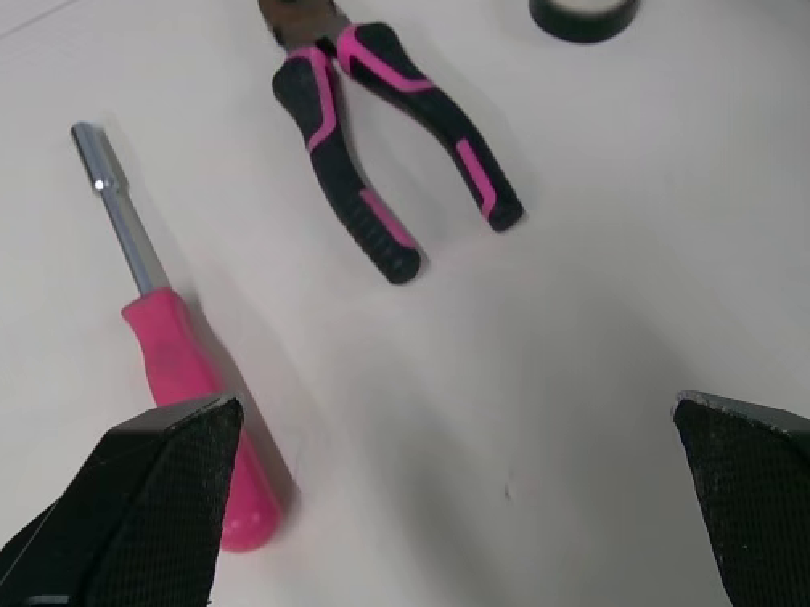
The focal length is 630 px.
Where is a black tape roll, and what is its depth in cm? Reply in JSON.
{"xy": [579, 26], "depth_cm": 22.8}
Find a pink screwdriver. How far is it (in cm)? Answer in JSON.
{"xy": [182, 371], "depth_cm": 18.5}
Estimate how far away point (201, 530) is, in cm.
8.3
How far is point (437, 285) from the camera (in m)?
0.20
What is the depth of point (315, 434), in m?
0.19
